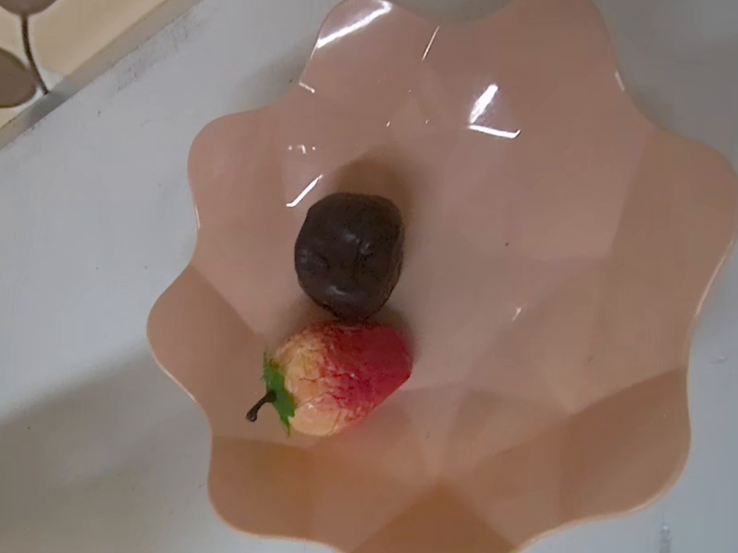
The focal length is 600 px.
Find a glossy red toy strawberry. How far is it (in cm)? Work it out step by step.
Location: (342, 378)
Edge pixels: (262, 374), (402, 385)
Size in the image = sqrt((402 - 262)**2 + (385 - 374)**2) = 140 px
True size ~ 6.9 cm
Depth = focal length * true size / size in the image = 600 * 6.9 / 140 = 29.6 cm
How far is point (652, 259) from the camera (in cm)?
23.7
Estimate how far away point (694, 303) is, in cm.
21.8
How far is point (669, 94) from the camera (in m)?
0.281
